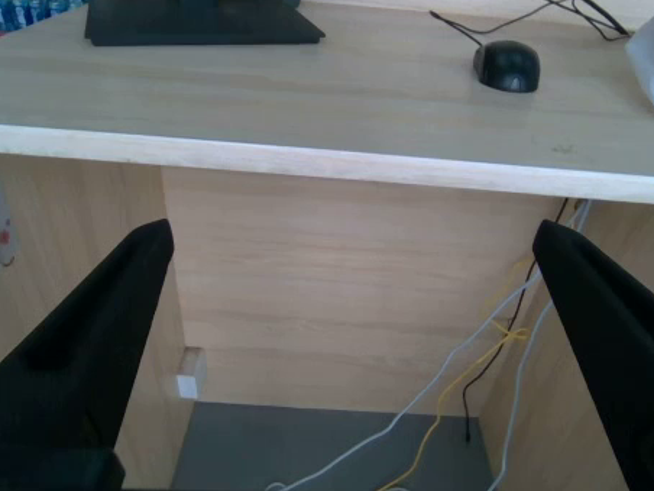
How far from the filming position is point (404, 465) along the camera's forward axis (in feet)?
3.484

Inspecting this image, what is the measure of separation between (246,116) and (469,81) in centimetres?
21.5

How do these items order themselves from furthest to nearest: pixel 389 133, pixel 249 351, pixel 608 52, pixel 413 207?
pixel 249 351, pixel 413 207, pixel 608 52, pixel 389 133

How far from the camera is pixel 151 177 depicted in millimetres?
734

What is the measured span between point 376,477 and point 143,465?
20.18 inches

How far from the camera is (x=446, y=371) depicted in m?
1.071

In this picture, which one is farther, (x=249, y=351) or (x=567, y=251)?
(x=249, y=351)

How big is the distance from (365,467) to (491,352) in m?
0.388

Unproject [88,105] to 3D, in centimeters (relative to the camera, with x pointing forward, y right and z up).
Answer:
(30.9, -15.9, 9.4)

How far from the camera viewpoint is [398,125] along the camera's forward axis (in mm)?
320

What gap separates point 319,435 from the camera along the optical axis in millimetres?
1096

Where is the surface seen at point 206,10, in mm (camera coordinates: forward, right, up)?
(504, -131, 256)

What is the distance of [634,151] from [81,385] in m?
0.357

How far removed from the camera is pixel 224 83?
1.183ft

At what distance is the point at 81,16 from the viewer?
495 millimetres

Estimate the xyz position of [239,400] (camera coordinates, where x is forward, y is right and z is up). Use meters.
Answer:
(1.152, -0.217, -0.388)

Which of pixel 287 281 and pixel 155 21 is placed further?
pixel 287 281

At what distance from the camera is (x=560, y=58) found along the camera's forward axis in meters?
0.505

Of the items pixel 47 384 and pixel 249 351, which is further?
pixel 249 351

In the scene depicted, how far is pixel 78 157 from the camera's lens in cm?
28.7

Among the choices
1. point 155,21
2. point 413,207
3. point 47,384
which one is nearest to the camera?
point 47,384

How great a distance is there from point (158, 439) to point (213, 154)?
78.4 cm

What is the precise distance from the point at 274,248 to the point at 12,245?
502 millimetres
